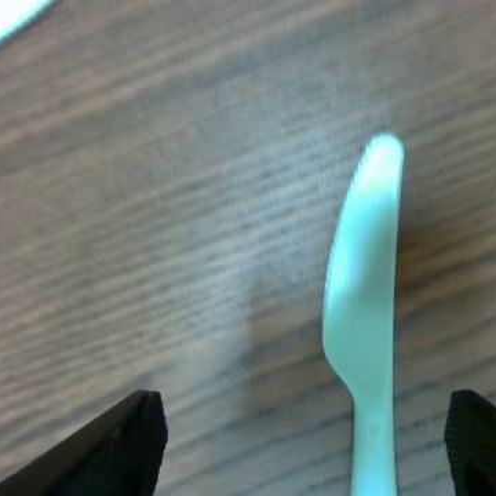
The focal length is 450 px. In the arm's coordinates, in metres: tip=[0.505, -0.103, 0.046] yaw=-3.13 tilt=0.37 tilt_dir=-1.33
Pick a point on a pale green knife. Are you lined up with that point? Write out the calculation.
Pale green knife: at (360, 284)
Going straight down, the gripper lands at: (313, 343)
Gap right in the picture ~ 0.014 m
Gap up in the picture ~ 0.020 m
Picture right, in the arm's axes = (cos(yaw), sin(yaw)) = (cos(-3.13), sin(-3.13)) = (-1.000, -0.012)
Picture up, in the arm's axes = (-sin(yaw), cos(yaw)) = (0.012, -1.000)
Move = gap right * picture right + gap up * picture up = 0.014 * (-1.000, -0.012) + 0.020 * (0.012, -1.000) = (-0.014, -0.020) m
New position = tip + move = (0.505, -0.103) + (-0.014, -0.020) = (0.491, -0.123) m
Length of the move = sqrt((-0.014)**2 + (-0.020)**2) = 0.024 m
Lined up (within 0.02 m)? 0.024 >= 0.02, so no
